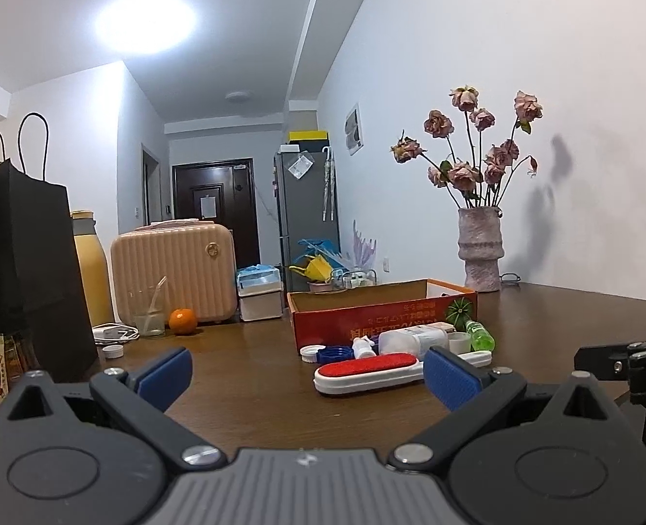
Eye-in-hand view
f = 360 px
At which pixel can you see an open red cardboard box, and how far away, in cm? (378,310), 58 cm
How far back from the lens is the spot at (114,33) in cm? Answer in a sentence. The camera's distance to the spot at (114,33) comes out to 216 cm.
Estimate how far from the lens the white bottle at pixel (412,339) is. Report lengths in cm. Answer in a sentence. The photo places the white bottle at pixel (412,339) at a depth of 47 cm.
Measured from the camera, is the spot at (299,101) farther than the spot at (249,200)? no
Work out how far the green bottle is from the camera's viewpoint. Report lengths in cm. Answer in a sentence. The z-distance from the camera to the green bottle is 49 cm.
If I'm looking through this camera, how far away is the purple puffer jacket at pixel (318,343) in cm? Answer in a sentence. I don't see any purple puffer jacket in this image.
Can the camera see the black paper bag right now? yes
